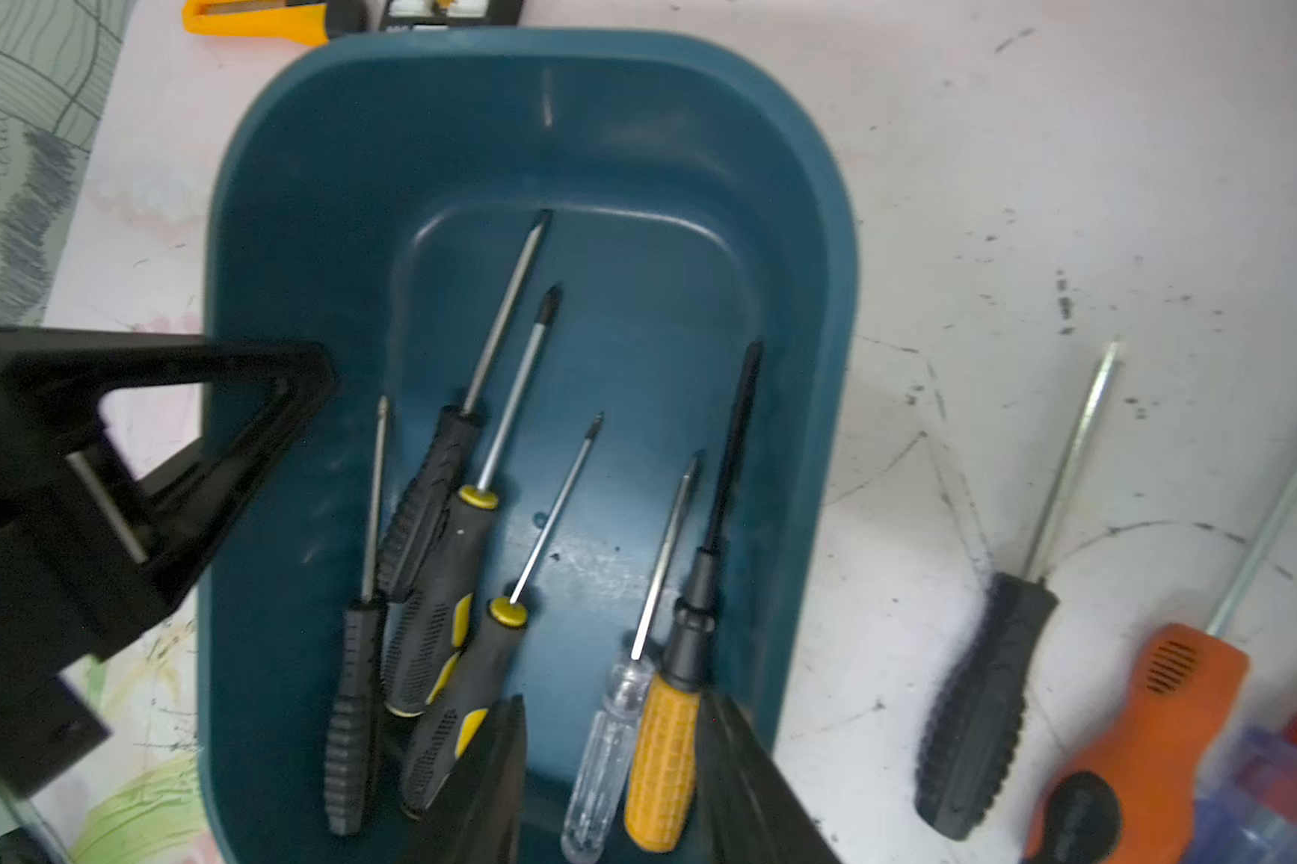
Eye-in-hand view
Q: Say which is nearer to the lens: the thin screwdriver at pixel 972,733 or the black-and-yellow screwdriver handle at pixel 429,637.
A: thin screwdriver
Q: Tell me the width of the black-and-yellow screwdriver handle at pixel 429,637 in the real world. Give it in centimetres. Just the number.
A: 2.3
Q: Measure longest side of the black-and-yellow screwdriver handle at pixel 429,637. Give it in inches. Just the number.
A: 3.4
